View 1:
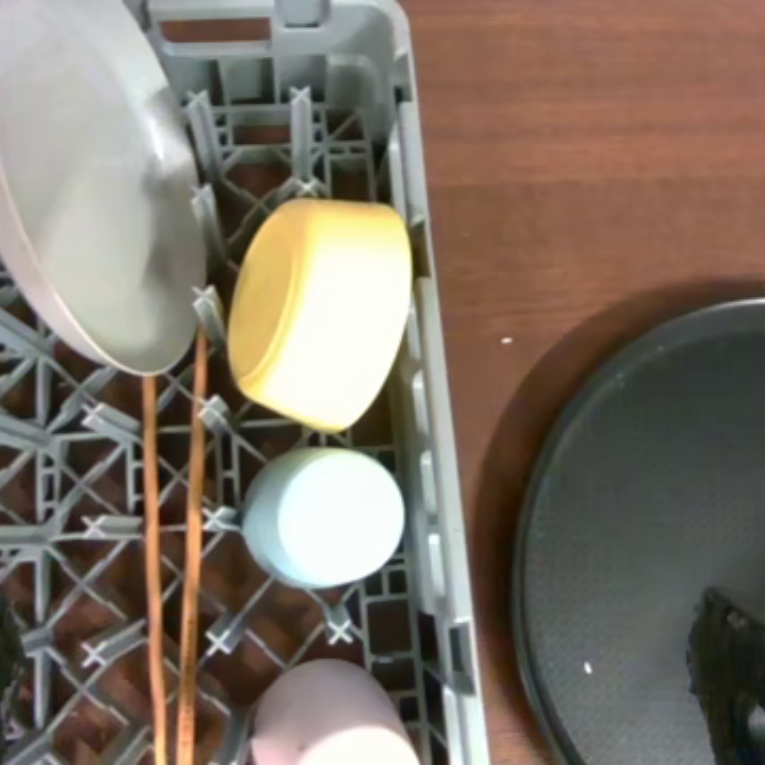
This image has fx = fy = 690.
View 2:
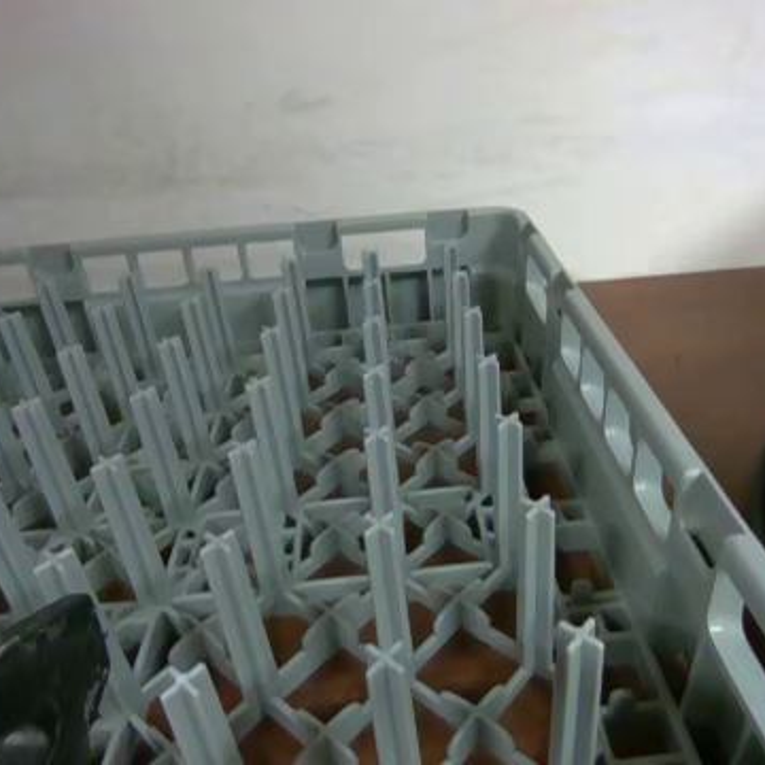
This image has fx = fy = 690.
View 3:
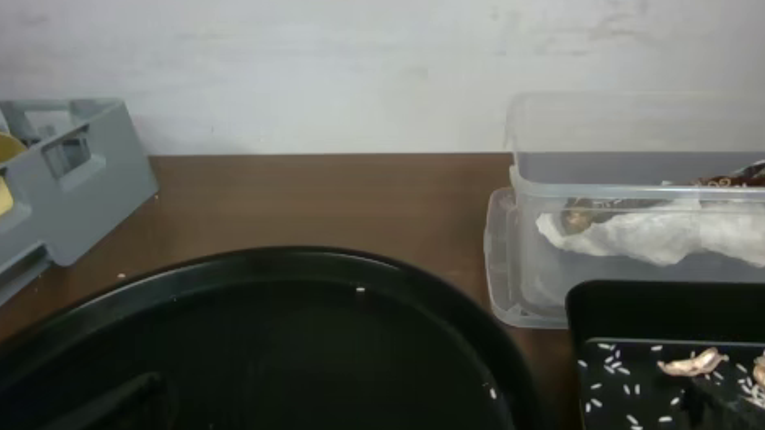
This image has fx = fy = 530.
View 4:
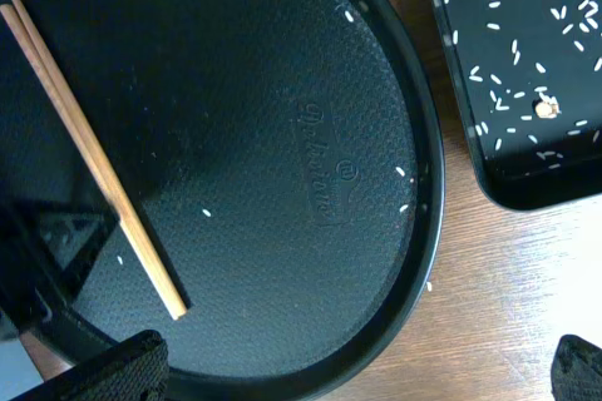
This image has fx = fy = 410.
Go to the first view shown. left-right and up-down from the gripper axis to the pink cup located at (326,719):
0.014 metres left, then 0.188 metres down
